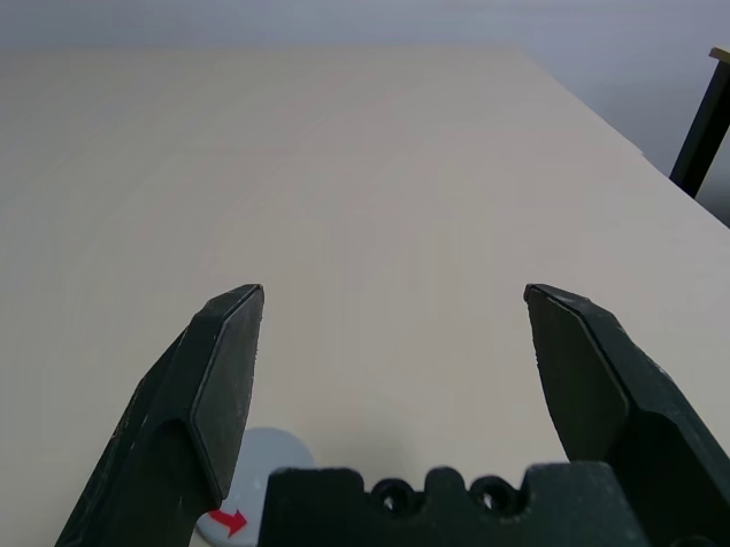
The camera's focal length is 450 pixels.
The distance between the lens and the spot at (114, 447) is 2.8 inches.
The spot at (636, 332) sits 9.2 inches from the camera.
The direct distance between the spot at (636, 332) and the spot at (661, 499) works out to 7.2 inches.
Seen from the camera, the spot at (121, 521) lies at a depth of 2.4 inches.
